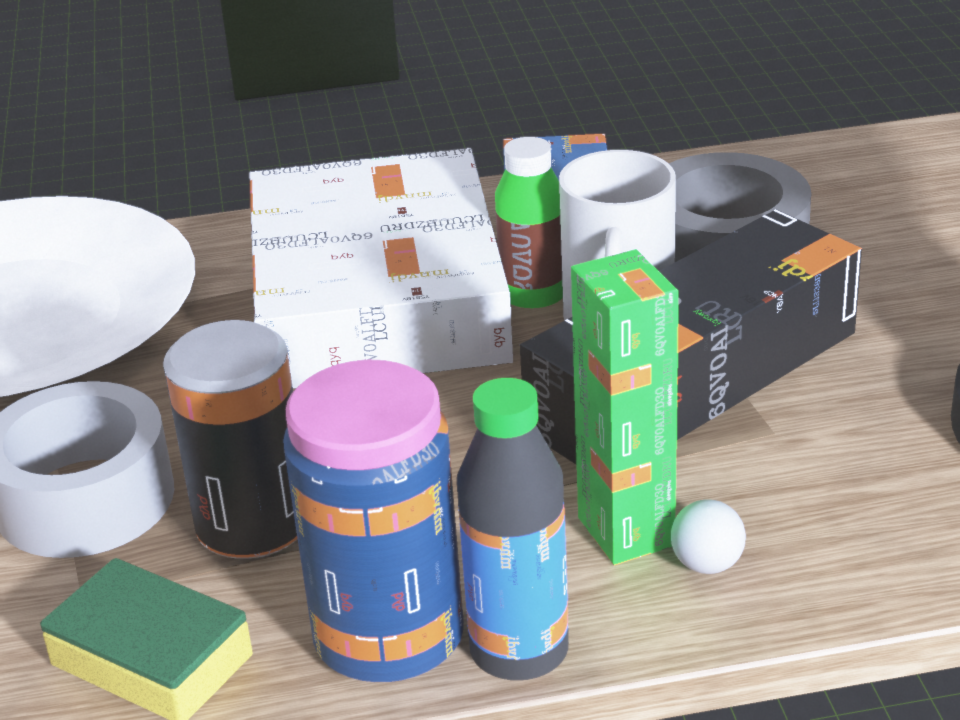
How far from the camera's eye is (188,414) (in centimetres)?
91.0

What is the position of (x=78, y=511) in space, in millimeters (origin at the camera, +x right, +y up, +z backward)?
(-223, -84, -957)

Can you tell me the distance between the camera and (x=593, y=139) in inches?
50.92

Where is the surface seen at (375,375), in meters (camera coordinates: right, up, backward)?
(-0.051, -0.008, -0.838)

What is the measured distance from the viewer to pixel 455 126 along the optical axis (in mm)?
3342

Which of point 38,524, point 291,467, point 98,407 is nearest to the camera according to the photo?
point 291,467

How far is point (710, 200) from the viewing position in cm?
122.9

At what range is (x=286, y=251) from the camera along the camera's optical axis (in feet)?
3.72

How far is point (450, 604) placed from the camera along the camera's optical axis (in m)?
0.87

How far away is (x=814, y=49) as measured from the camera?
139.40 inches

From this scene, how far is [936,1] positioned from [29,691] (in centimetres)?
320.8

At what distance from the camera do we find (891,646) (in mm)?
887

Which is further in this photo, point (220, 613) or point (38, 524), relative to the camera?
point (38, 524)

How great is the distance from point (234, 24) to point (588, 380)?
8.654 feet

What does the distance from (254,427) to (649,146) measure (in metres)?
2.40

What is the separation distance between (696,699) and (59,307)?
545 millimetres

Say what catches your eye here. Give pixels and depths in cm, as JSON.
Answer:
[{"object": "can", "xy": [234, 435], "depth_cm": 91.1}, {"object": "ball", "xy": [708, 536], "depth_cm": 91.0}]

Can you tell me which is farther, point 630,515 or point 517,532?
point 630,515
